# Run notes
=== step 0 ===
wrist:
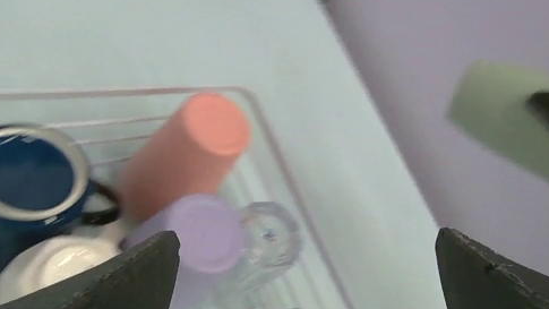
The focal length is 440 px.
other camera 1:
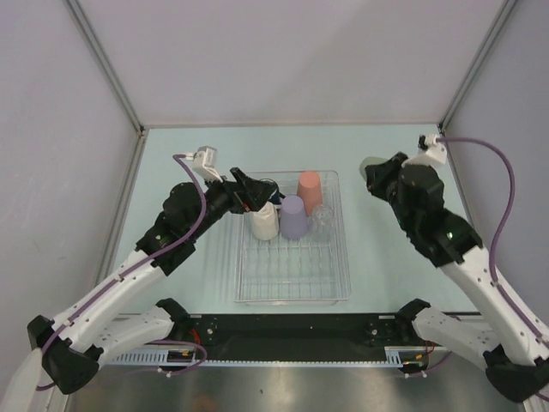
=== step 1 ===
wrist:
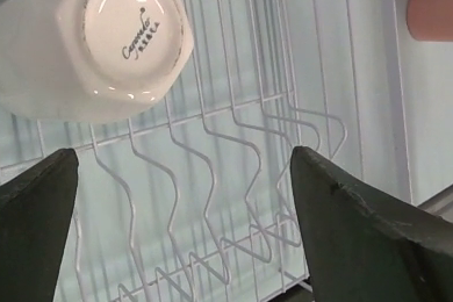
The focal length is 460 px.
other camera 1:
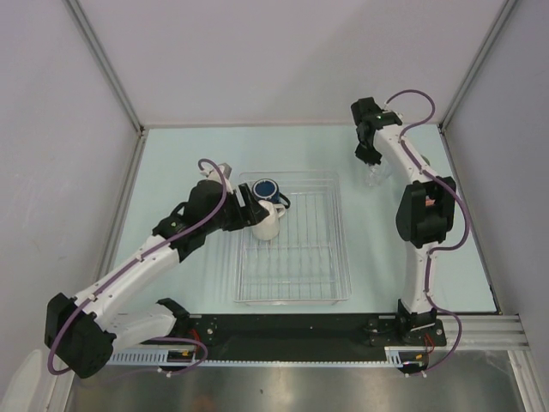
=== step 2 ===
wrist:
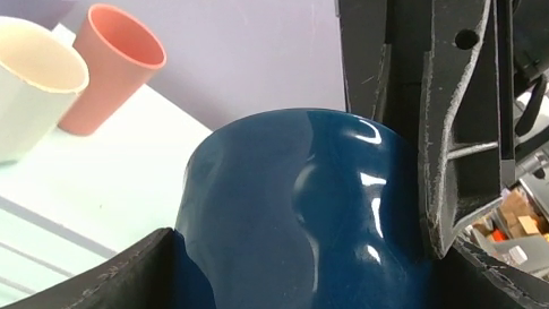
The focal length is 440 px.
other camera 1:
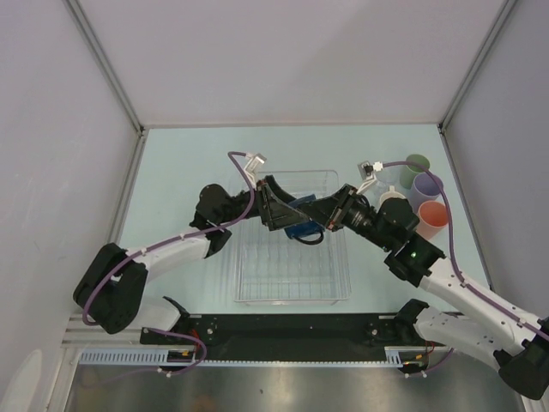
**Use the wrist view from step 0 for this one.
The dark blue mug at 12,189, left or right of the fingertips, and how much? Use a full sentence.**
The left/right gap between the gripper fingers and the dark blue mug at 12,189 measures 195 millimetres to the left.

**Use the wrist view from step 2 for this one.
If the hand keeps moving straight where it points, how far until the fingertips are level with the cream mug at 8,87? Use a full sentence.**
The cream mug at 8,87 lies ahead of the gripper tips, along the gripper axis, by 192 millimetres.

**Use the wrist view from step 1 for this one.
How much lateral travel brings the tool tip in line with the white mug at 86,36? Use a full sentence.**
Lining my fingers up with the white mug at 86,36 takes a sideways move of 36 millimetres to the left.

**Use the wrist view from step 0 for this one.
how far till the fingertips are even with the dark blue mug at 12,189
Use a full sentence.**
In the gripper's forward direction, the gap from the tips to the dark blue mug at 12,189 measures 101 millimetres.

